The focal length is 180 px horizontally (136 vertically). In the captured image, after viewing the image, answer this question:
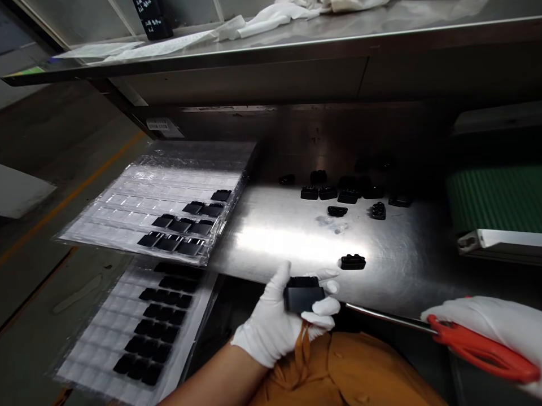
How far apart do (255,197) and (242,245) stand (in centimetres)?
21.4

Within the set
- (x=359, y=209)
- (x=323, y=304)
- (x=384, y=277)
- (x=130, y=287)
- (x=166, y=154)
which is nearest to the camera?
(x=323, y=304)

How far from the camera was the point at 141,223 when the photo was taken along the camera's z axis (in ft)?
1.67

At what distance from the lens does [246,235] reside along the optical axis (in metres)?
0.52

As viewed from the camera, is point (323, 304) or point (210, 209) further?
point (210, 209)

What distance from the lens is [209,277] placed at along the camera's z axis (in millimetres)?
729

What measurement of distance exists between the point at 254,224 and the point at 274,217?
0.217ft

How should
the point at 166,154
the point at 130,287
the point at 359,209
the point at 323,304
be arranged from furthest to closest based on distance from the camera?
the point at 130,287
the point at 166,154
the point at 359,209
the point at 323,304

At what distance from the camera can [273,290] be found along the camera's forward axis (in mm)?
222

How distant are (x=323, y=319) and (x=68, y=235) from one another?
0.73m

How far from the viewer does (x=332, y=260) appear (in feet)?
1.44

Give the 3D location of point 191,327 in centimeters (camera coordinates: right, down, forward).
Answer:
(-29.0, 60.3, 65.0)

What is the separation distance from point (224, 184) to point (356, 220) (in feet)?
1.31

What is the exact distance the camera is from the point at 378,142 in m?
0.61

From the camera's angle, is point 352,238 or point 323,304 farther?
point 352,238

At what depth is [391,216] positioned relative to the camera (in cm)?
48.9

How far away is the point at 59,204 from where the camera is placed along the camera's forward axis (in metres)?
1.99

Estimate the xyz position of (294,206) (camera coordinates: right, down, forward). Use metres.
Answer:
(0.070, 0.015, 0.545)

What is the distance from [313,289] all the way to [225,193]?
1.231 ft

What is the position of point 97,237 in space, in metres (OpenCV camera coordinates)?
(-0.482, 0.127, 0.499)

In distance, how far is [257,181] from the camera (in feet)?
2.21

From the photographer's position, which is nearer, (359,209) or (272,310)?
(272,310)

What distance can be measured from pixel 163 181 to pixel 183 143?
0.850 ft
